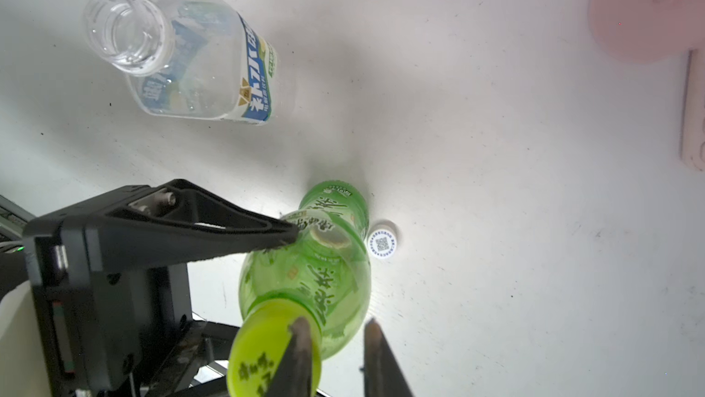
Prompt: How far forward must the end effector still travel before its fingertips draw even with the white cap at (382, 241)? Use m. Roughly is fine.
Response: 0.18 metres along the approach axis.

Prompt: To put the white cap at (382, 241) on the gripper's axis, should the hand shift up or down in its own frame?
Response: You'd move down.

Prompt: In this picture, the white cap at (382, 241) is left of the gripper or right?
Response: I'd say right.

